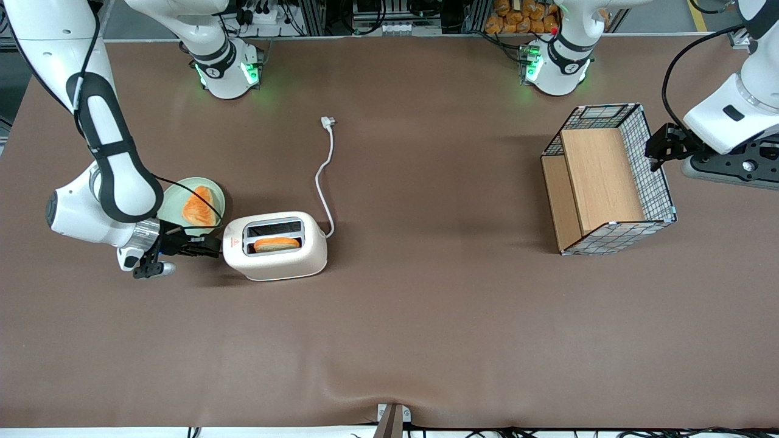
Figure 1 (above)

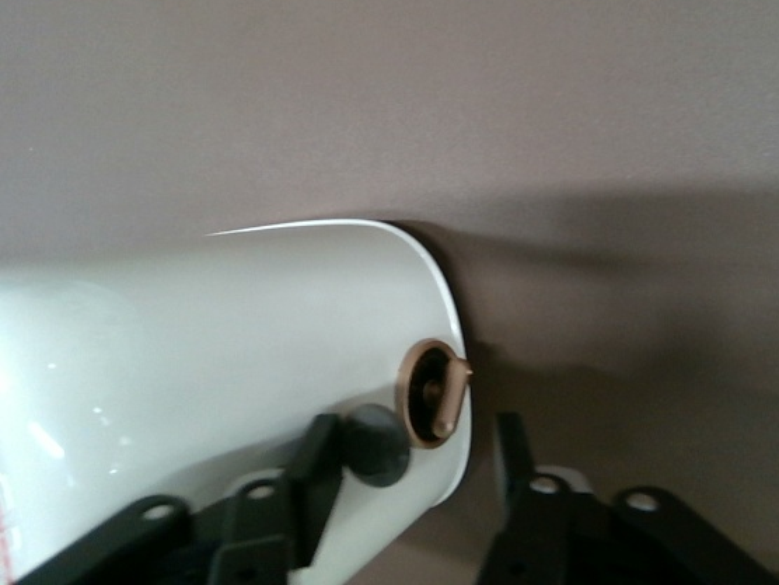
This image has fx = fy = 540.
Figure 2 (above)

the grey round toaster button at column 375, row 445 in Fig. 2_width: 0.019 metres
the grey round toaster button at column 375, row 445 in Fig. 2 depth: 0.153 metres
